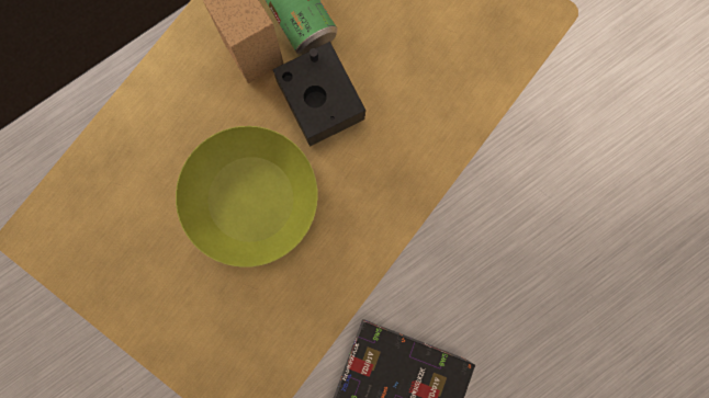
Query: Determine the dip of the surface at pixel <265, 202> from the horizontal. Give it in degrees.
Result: 0
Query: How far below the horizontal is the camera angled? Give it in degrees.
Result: 84
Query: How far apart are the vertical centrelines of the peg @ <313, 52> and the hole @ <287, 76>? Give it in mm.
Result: 35
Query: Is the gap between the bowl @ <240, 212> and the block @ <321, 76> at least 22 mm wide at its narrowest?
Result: no
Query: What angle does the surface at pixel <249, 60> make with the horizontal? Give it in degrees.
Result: 90
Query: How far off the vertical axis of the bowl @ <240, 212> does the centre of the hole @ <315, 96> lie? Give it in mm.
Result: 128
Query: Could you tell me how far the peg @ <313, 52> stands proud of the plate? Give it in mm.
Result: 22
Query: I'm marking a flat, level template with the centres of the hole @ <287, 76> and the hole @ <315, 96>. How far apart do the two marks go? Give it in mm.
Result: 37
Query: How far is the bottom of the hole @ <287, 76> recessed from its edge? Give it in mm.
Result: 15
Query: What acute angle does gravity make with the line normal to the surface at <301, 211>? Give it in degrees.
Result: 48
